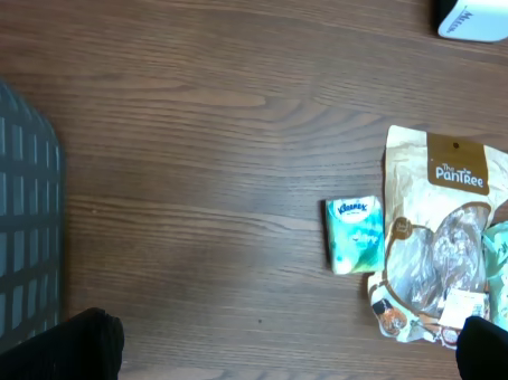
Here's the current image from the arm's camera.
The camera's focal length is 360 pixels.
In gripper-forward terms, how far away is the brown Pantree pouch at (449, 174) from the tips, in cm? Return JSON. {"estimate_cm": 28.5}
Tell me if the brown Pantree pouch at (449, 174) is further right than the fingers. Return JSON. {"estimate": true}
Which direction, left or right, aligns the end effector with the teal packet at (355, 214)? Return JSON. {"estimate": "right"}
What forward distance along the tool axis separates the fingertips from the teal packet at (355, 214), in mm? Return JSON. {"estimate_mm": 247}
